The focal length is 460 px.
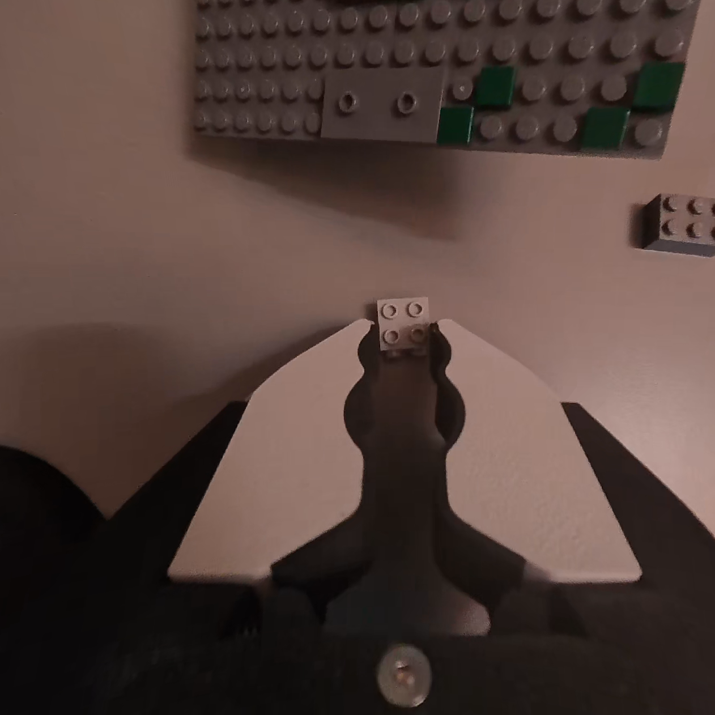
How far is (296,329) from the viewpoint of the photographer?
6.01 inches

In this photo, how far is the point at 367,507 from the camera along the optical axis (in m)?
0.07

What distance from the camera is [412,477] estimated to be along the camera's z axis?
14.4cm

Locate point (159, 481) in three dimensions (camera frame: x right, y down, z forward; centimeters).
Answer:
(-3.3, 2.1, 8.2)

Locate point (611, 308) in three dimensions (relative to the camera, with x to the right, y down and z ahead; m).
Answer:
(0.086, -0.016, 0.144)

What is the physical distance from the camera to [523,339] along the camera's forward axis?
0.15 m

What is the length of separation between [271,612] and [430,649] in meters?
0.02

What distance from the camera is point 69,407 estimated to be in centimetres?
15.5

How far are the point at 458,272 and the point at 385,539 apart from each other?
0.293 feet

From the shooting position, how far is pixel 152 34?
17.0 cm

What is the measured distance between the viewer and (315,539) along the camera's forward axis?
0.225 ft

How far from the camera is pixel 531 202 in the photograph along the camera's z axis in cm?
15.1

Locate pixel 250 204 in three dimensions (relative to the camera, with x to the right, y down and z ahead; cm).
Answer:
(-3.4, -5.1, 15.9)

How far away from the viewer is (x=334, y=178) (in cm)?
15.8
